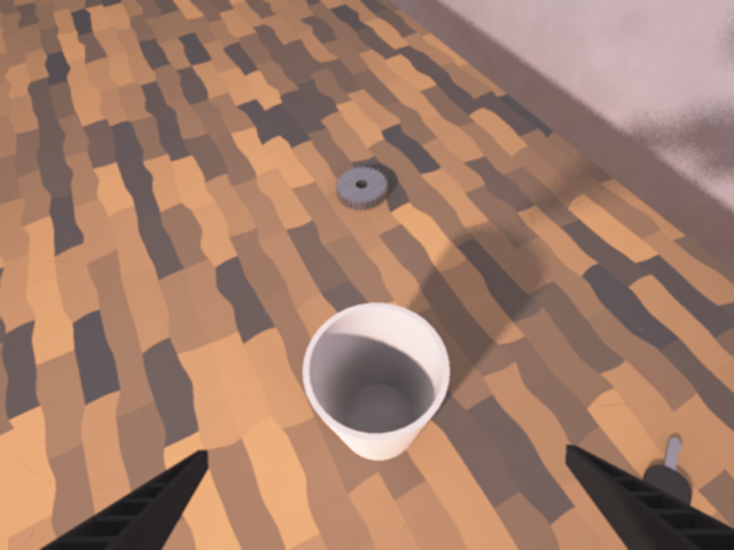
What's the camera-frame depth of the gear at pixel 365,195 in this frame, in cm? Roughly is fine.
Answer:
I'd say 39 centimeters.
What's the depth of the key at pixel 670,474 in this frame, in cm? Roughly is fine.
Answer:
I'd say 26 centimeters.
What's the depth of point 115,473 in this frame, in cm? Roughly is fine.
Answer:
I'd say 28 centimeters.
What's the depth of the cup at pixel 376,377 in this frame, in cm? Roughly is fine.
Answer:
I'd say 29 centimeters.
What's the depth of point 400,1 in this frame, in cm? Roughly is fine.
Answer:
I'd say 99 centimeters.
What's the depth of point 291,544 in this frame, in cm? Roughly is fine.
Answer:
I'd say 25 centimeters.
